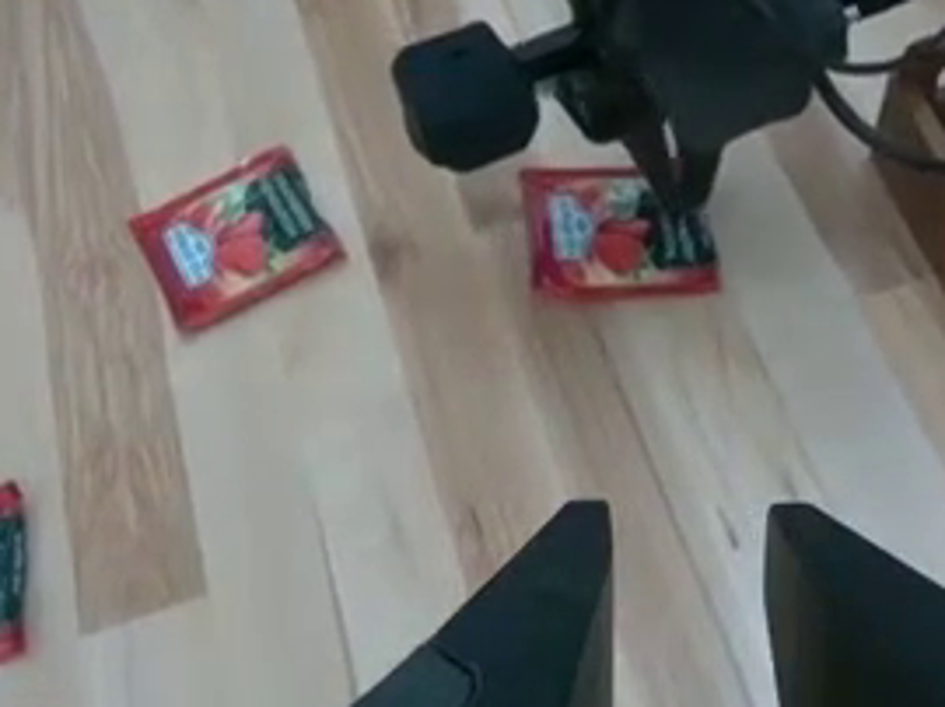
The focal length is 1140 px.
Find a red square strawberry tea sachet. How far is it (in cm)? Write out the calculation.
Location: (621, 250)
Opposite edges: (530, 234), (708, 234)
Span in pixels = 708 - 530 = 178 px
Real span: about 7.2 cm
Distance = focal length * real span / span in pixels = 1140 * 7.2 / 178 = 46.1 cm
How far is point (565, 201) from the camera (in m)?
0.473
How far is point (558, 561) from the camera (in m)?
0.091
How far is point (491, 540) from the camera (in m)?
0.405
